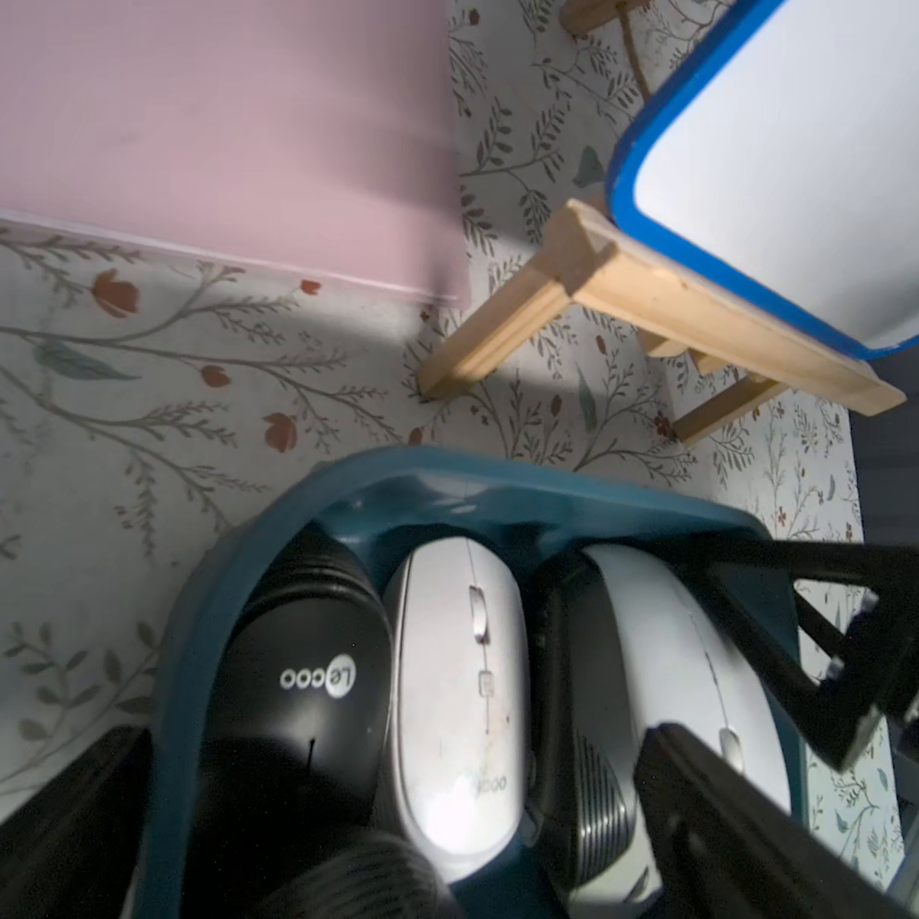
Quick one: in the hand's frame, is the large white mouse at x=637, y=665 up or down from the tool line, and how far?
down 3.0 centimeters
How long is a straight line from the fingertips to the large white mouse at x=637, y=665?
9.2 centimeters
